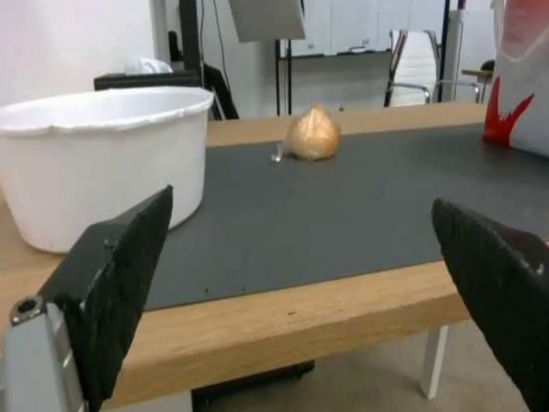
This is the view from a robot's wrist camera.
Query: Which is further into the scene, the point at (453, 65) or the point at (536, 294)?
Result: The point at (453, 65)
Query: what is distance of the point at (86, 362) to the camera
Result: 7.8 centimetres
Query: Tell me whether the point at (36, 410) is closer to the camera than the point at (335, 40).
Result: Yep
